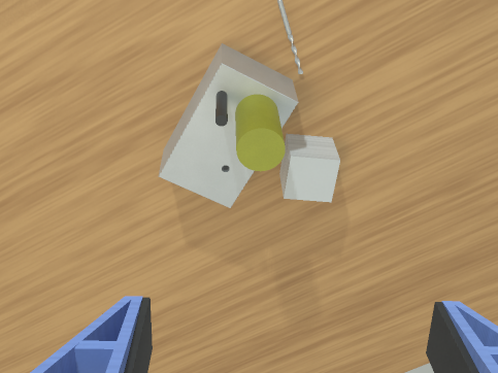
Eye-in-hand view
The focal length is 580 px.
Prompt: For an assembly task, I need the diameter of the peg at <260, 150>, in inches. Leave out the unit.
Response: 1.3

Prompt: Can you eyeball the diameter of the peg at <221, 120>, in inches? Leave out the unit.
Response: 0.3

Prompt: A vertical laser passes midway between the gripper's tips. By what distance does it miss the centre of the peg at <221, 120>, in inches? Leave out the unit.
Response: 3.7

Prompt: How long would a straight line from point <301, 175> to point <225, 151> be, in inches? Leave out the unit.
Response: 2.6

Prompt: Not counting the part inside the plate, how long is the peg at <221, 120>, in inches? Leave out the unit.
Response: 1.7

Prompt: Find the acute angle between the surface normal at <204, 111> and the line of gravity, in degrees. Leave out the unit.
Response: 0

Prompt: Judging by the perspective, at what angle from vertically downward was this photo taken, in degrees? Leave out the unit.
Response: 32

